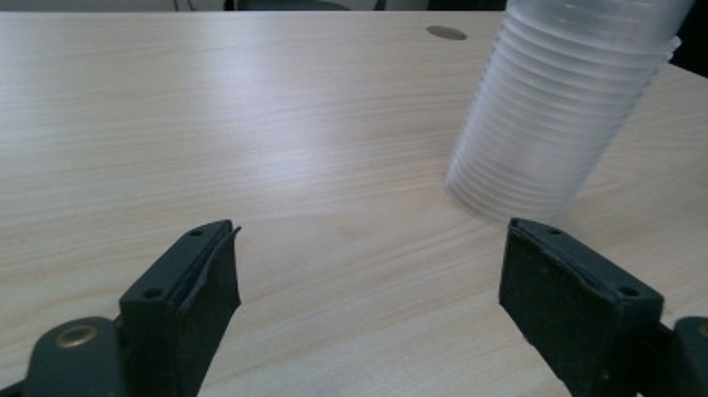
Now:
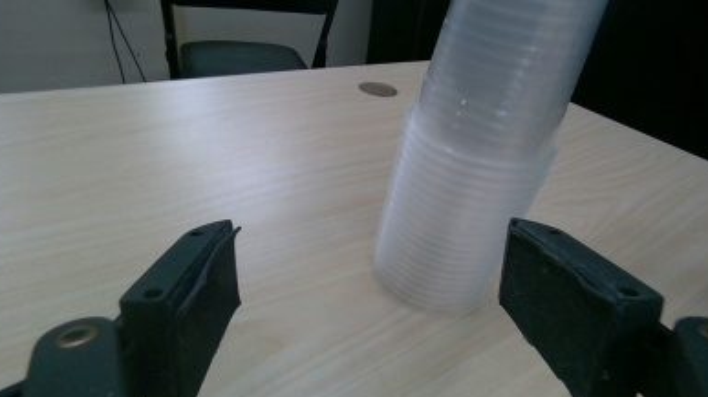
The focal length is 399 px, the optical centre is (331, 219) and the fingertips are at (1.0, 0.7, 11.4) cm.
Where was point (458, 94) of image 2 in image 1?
out of view
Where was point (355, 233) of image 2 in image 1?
[427, 152]
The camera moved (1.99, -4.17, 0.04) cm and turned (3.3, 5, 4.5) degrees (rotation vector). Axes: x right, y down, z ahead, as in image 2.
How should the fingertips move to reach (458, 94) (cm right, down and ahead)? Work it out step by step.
Match in image 1: out of view, so can't triangulate
Estimated depth ≈ 15.8 cm
Right of the camera = (x − centre x) × depth ÷ focal length = (458 − 331) × 15.8 ÷ 399 = 5.0 cm
Down from the camera = (y − centre y) × depth ÷ focal length = (94 − 219) × 15.8 ÷ 399 = -4.9 cm
Offset = (right, down, depth) − fingertips = (5.0, -4.9, 15.8) − (1.0, 0.7, 11.4) = (4.0, -5.6, 4.4) cm
Between the fingers? no
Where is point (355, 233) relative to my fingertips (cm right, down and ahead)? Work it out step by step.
Match in image 1: (427, 152)
Lens distortion: small
Without the rotation = (427, 152) rotated by (-3.3, -5, -4.5) degrees = (386, 171)
Shift in y = 171 − 233 = -62 px
Pixels from centre = 171 − 219 = -48 px
Depth = (focal length × move down − pixels from centre × move ahead) ÷ shift = (399 × (-4.17) − (-48) × 0.04) ÷ (-62) = (-1663.83 − (-1.92)) ÷ (-62) = -1661.91 ÷ (-62) = 26.8 cm
Right of the camera = (x − centre x) × depth ÷ focal length = (355 − 331) × 26.8 ÷ 399 = 1.6 cm
Down from the camera = (y − centre y) × depth ÷ focal length = (233 − 219) × 26.8 ÷ 399 = 0.9 cm
Offset = (right, down, depth) − fingertips = (1.6, 0.9, 26.8) − (1.0, 0.7, 11.4) = (0.6, 0.2, 15.4) cm
Between the fingers? no
